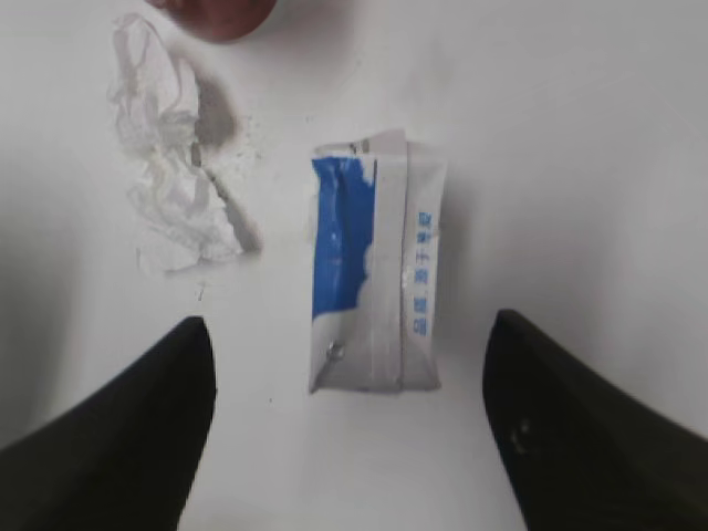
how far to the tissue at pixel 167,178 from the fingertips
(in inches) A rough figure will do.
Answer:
5
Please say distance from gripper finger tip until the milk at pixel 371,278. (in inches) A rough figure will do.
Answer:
1
